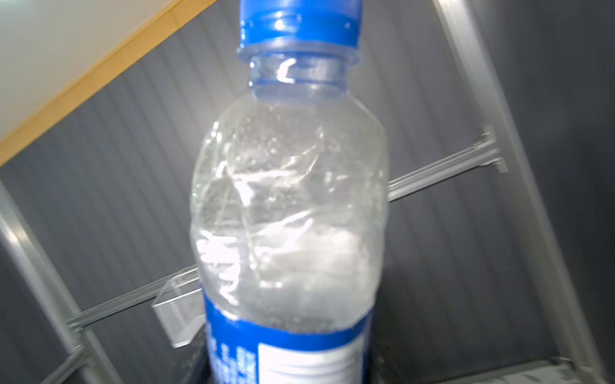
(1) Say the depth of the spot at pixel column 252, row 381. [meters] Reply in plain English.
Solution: It's roughly 0.062 meters from the lens.
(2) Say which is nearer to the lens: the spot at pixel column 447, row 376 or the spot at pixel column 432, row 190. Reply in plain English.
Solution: The spot at pixel column 432, row 190, I think.
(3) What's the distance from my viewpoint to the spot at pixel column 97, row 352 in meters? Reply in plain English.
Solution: It's about 0.805 meters away.
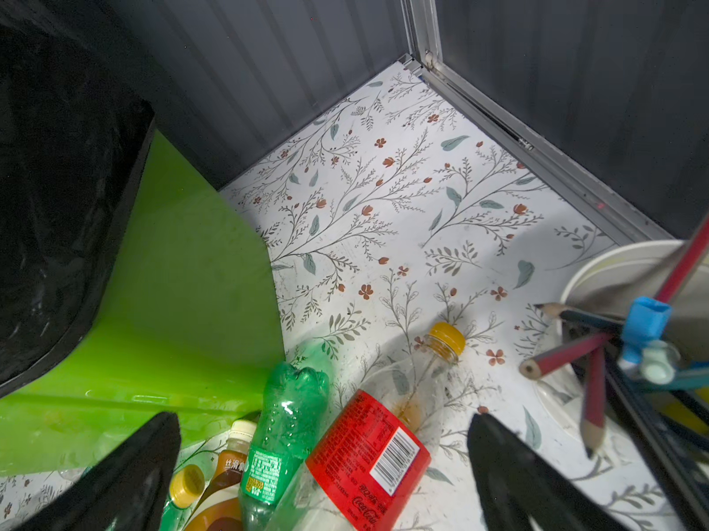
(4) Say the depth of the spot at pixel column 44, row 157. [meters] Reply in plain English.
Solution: It's roughly 0.137 meters from the lens.
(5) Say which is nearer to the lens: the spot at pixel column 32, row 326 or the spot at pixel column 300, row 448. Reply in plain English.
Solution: The spot at pixel column 32, row 326, I think.
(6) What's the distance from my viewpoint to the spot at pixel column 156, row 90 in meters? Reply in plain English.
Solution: It's about 0.412 meters away.
